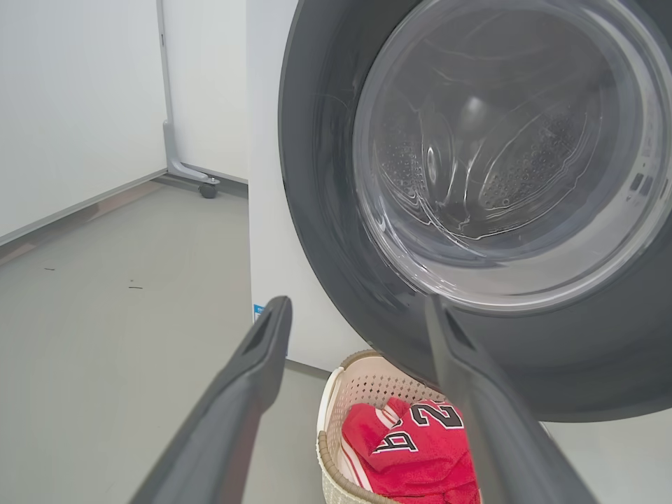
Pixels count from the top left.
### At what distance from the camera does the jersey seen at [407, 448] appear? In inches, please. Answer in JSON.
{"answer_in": 17.3}

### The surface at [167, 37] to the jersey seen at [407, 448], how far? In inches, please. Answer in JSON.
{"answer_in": 46.6}

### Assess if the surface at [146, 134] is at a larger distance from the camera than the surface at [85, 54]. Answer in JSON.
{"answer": true}

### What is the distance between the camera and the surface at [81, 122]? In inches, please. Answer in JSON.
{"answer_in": 34.6}

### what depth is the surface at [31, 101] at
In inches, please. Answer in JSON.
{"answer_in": 29.7}

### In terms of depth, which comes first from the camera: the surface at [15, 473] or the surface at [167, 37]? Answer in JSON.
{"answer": "surface at [15, 473]"}

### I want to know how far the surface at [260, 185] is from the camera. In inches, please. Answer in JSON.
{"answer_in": 17.5}

